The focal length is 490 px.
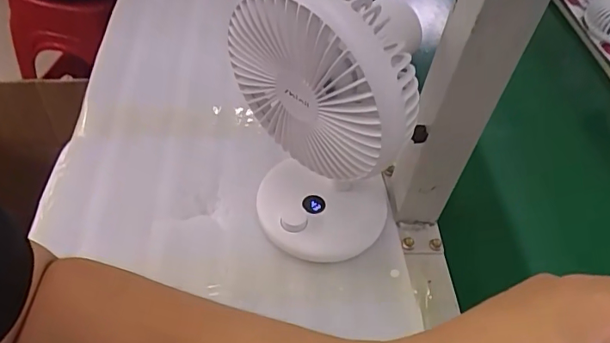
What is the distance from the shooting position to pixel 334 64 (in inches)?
9.92

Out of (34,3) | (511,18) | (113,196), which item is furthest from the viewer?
(34,3)

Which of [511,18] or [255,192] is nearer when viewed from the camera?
[511,18]

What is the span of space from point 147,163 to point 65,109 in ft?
1.926

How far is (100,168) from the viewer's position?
473mm

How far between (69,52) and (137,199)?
1015 millimetres

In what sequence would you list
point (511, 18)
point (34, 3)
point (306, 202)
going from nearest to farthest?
point (511, 18)
point (306, 202)
point (34, 3)

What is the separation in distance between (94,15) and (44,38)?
0.228 metres

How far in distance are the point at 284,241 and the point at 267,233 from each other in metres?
0.017

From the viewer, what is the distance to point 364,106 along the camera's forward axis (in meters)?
0.252

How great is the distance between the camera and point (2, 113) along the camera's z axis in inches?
39.22

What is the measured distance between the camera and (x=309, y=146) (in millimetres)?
307

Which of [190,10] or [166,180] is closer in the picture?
[166,180]

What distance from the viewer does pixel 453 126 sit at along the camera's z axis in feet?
1.146

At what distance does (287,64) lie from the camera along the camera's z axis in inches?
11.16

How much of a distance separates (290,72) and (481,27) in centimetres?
11.3

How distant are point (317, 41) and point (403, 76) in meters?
0.048

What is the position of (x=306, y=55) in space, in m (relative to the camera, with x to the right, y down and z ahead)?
(0.001, -0.064, 0.269)

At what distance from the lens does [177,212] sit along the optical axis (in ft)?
1.420

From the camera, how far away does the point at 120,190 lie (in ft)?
1.496

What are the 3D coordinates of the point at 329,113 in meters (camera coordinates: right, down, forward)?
(0.014, -0.033, 0.278)

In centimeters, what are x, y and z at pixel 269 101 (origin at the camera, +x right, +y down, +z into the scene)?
(-2.3, -4.6, 32.5)
